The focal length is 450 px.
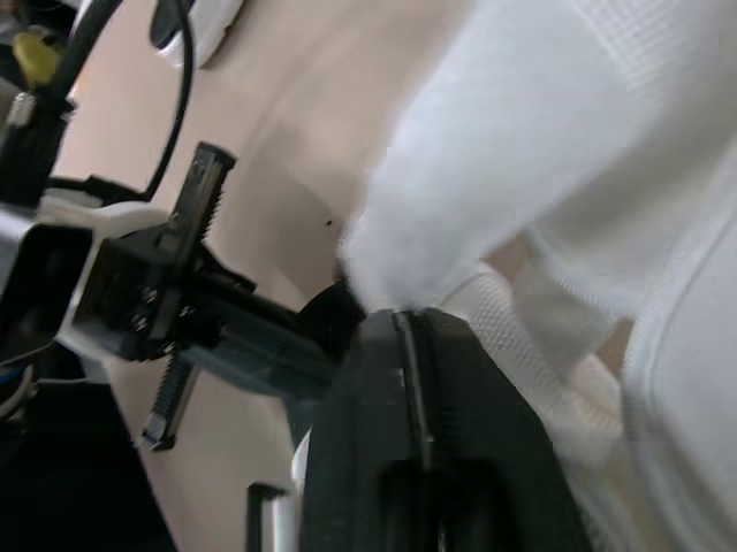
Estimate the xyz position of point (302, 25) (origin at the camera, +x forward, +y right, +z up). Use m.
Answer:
(0.253, -0.038, 0.144)

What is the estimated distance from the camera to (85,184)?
0.191 metres

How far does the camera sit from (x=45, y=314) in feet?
0.437

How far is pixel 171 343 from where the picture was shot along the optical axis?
0.531ft

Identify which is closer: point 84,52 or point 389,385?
point 389,385

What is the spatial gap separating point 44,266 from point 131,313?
0.108ft

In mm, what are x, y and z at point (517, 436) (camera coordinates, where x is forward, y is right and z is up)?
(60, 20, -21)

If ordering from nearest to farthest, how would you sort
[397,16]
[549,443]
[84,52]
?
[549,443] < [84,52] < [397,16]

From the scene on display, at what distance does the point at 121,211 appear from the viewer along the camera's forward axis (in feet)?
0.549

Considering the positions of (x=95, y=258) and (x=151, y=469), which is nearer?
(x=95, y=258)

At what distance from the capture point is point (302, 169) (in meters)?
0.229

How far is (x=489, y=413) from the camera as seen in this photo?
62 mm

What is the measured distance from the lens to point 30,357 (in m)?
0.136

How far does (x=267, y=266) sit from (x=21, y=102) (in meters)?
0.129

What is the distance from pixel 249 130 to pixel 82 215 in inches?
5.63

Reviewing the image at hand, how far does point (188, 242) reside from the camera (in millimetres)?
158

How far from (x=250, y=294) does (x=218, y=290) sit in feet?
0.039

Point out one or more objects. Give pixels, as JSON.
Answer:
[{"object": "white strap", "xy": [541, 151]}]
